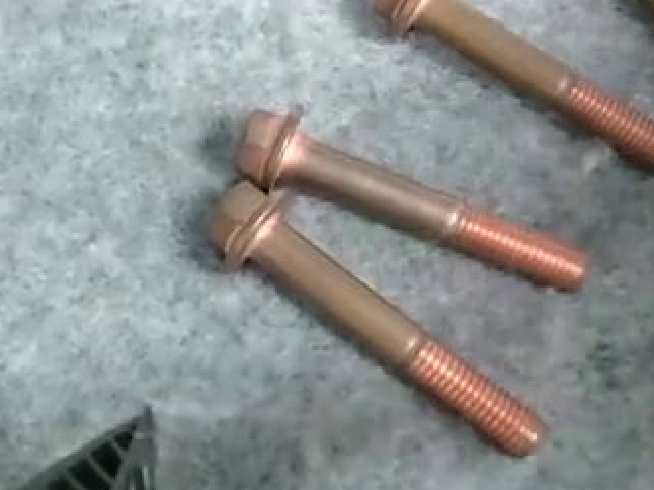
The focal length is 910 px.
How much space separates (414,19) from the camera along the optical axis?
223 millimetres

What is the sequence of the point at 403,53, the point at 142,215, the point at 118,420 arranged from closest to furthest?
the point at 118,420 < the point at 142,215 < the point at 403,53

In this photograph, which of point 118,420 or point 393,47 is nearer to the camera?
point 118,420

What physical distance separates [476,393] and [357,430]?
0.078 ft

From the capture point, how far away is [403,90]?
222 millimetres

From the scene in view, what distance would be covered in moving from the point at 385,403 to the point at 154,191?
6.8cm

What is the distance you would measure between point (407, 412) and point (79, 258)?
0.244ft

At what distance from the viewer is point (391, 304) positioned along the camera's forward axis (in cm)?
19.3

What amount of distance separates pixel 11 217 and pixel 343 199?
2.83 inches

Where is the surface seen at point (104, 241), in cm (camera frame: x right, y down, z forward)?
(-4.7, -0.1, 19.1)

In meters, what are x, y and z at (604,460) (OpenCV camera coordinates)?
(0.053, 0.042, 0.182)

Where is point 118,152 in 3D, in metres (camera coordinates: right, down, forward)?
(-0.047, -0.021, 0.203)

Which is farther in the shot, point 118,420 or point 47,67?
point 47,67

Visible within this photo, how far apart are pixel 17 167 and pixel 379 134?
83 millimetres

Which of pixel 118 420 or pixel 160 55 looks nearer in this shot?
pixel 118 420

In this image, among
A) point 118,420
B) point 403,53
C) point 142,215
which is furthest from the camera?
point 403,53

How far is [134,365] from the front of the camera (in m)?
0.178

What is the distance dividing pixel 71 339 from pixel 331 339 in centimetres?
5.3

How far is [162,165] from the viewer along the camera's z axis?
20.3cm

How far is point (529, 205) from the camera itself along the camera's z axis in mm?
210

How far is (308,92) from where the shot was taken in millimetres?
219

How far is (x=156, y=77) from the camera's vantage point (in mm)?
215

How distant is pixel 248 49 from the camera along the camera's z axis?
223 mm
